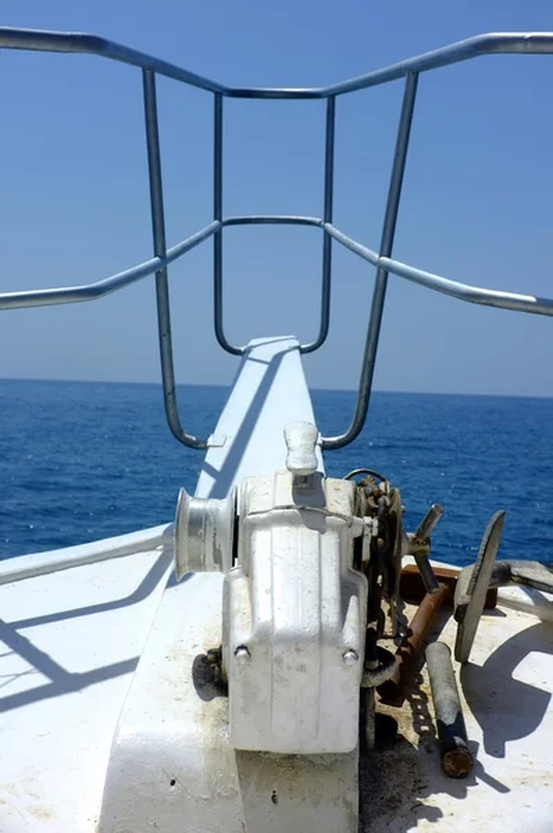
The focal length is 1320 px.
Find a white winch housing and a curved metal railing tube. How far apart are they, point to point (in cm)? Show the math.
White winch housing: at (295, 618), depth ≈ 178.0 cm
Curved metal railing tube: at (161, 272), depth ≈ 294.4 cm
Offset in the image plane ≈ 65.7 cm
Depth offset = 294.4 - 178.0 = 116.4 cm
Total distance = √(offset in the image plane² + depth offset²) = √(65.7² + 116.4²) = 133.7 cm
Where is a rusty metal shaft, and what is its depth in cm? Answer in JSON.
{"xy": [448, 712], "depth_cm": 210.2}
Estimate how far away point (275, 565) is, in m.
1.825
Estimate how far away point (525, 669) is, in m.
2.389
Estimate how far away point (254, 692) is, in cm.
179.2
